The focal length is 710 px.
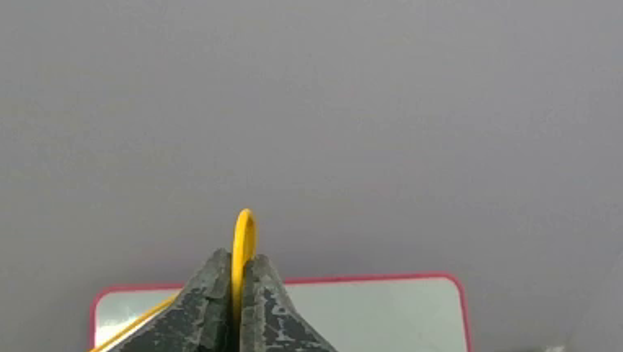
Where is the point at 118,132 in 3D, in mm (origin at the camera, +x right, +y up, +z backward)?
(-178, 40, -640)

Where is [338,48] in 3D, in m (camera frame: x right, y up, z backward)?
(0.025, 0.123, -0.682)

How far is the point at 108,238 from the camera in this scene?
700 mm

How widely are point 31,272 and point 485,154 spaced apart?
0.520m

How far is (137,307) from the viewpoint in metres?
0.709

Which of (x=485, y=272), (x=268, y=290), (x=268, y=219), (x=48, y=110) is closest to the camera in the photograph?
(x=268, y=290)

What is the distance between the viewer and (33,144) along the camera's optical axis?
613 mm

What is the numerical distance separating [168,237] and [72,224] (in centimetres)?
10.1

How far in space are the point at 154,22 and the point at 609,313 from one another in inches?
32.85

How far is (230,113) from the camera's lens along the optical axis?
67.6cm

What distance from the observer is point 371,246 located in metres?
0.854

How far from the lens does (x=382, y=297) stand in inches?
31.31

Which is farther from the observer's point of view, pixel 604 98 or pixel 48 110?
pixel 604 98

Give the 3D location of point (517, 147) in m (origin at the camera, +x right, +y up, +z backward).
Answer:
(0.244, 0.034, -0.854)

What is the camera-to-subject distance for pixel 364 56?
69.8 cm

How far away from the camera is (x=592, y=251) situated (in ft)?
3.408

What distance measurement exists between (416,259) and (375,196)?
13.5cm

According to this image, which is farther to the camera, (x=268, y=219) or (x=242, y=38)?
(x=268, y=219)

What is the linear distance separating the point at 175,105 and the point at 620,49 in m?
0.520

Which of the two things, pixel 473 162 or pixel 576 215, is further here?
pixel 576 215

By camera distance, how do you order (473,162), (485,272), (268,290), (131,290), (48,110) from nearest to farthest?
(268,290), (48,110), (131,290), (473,162), (485,272)

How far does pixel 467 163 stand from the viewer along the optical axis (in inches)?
32.99

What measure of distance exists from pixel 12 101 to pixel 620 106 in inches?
27.58
